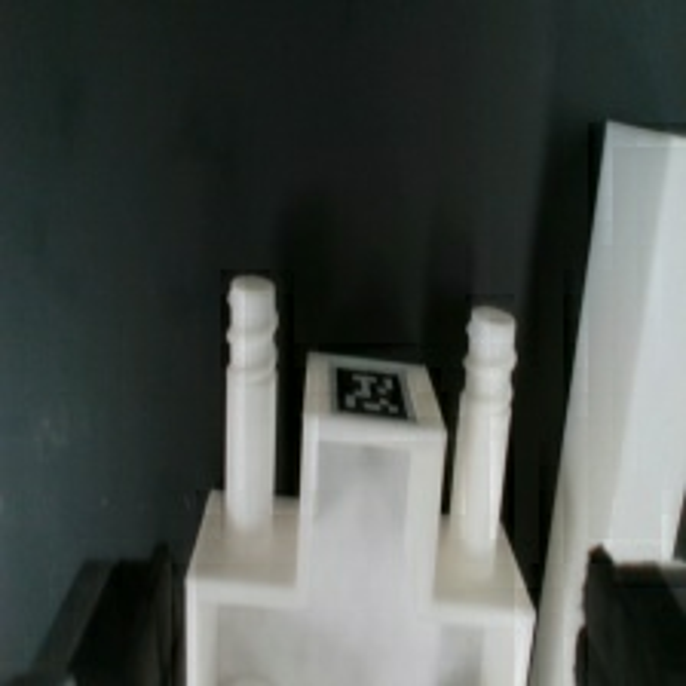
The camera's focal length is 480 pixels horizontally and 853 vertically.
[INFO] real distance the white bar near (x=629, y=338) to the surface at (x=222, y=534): 0.122 m
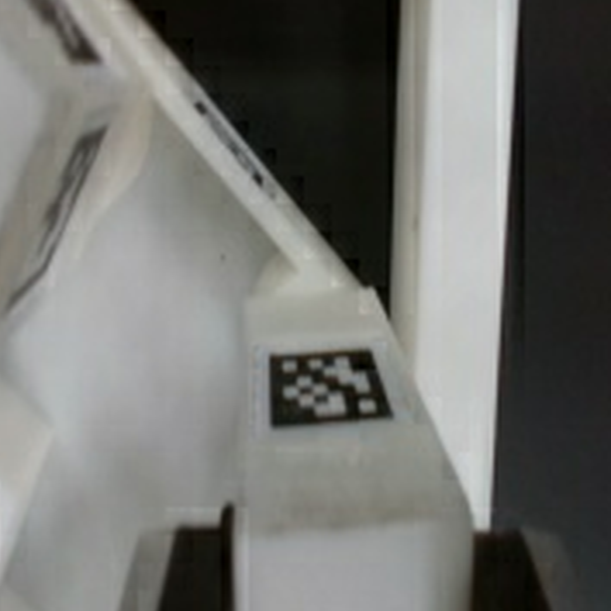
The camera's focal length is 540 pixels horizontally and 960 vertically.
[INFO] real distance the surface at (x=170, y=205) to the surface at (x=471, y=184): 0.080 m
